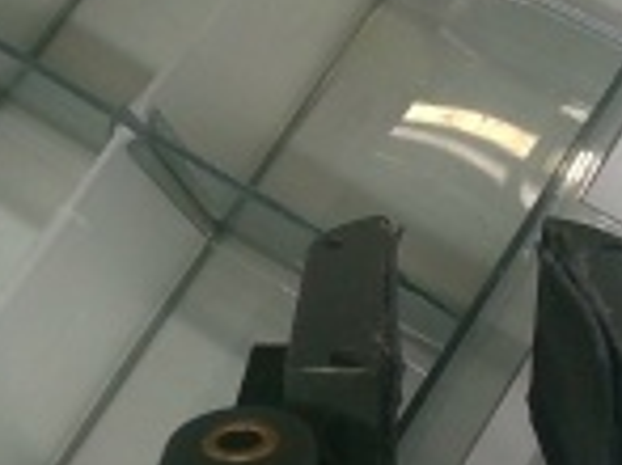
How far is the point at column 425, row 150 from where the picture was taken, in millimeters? 150 millimeters
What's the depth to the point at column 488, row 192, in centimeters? 14.7 centimeters
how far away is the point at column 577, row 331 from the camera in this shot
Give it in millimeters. 84 millimeters
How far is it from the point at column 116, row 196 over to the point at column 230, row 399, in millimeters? 42 millimeters
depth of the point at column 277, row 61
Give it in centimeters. 14.0 centimeters
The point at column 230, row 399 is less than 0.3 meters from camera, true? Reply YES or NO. YES
